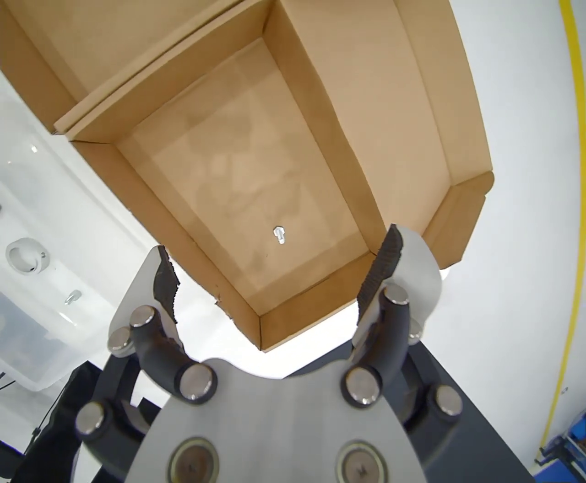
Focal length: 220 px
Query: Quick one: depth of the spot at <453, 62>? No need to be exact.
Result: 27cm or so.
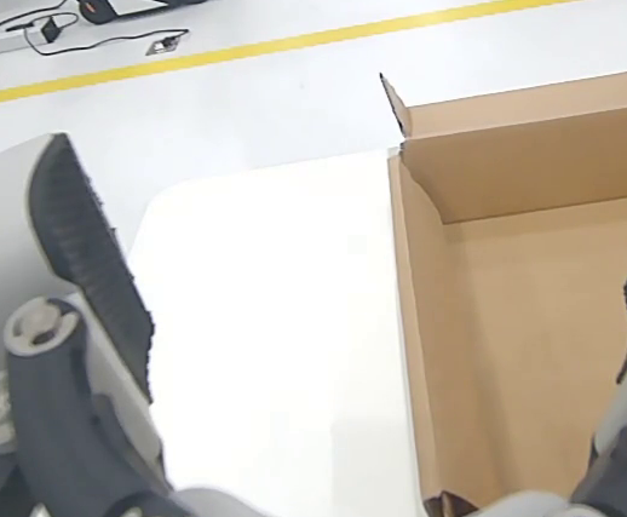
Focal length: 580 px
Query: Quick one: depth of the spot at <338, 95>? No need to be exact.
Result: 175cm or so.
